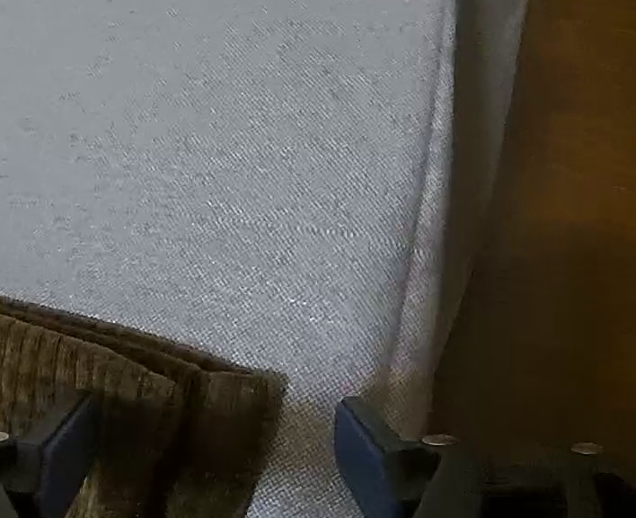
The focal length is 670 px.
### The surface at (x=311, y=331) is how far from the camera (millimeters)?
169

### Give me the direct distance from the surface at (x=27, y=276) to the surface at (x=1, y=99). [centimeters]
6.9

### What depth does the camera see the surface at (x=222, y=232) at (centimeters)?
17.9

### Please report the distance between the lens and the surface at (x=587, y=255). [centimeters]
64.5

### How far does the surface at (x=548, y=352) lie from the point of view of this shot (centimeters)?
62.1

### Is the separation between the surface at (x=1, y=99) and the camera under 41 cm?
yes

